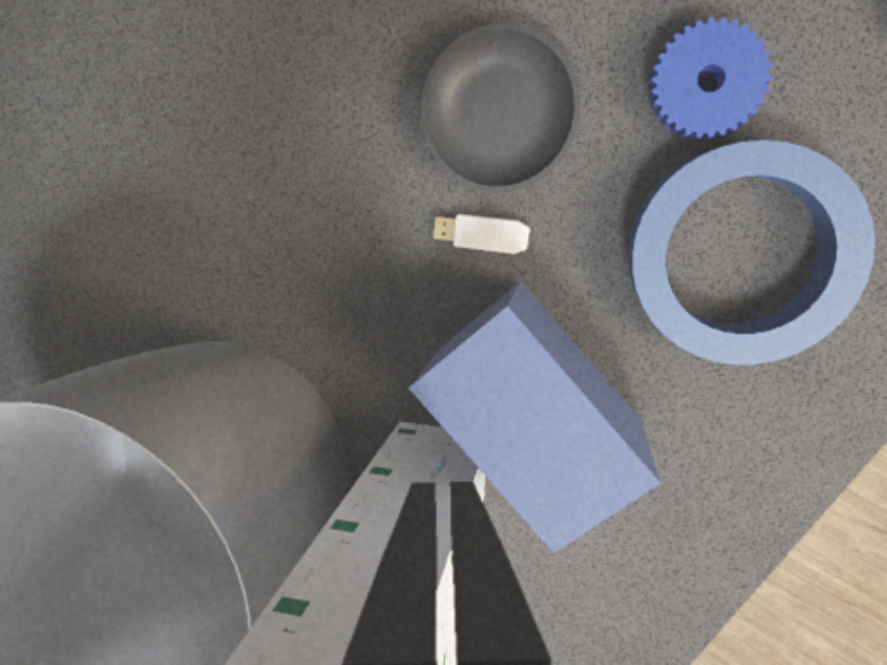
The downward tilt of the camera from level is 73 deg.
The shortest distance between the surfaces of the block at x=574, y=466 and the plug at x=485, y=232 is 1.6 cm.
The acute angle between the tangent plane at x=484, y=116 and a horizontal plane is 0 deg.
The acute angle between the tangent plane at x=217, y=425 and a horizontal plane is 89 deg.
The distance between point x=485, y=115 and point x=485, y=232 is 6.1 cm.
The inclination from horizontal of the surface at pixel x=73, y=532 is 85 deg.
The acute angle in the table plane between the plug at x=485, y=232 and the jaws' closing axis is 7 deg.
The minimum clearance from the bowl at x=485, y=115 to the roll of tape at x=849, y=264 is 4.7 cm.
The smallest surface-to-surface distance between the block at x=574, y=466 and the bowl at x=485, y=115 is 4.9 cm.
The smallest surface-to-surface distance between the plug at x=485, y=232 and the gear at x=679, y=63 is 8.2 cm.
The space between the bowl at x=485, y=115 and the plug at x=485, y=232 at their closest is 1.6 cm.
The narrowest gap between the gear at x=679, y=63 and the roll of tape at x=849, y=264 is 0.5 cm.
